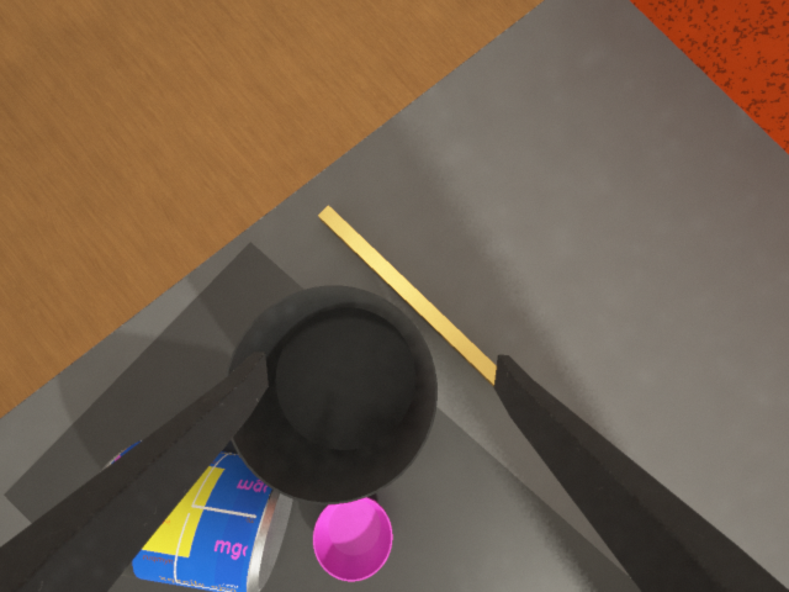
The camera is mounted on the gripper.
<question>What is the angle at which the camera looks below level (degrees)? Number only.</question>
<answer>82</answer>
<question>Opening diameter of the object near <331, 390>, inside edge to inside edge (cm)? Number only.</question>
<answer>12</answer>
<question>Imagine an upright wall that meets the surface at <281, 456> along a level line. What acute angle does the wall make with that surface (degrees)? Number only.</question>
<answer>3</answer>
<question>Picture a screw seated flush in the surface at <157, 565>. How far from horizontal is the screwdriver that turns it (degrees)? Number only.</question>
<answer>69</answer>
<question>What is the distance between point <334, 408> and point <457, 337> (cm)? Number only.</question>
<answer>11</answer>
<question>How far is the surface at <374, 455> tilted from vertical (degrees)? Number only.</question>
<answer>4</answer>
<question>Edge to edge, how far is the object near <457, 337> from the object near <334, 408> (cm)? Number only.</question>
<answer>2</answer>
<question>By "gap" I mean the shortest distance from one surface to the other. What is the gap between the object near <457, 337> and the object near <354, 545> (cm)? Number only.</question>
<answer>12</answer>
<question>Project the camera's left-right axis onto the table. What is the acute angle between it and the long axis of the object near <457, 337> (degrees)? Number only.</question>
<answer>44</answer>
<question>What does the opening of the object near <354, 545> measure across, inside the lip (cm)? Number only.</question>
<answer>6</answer>
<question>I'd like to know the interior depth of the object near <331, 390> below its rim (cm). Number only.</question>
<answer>8</answer>
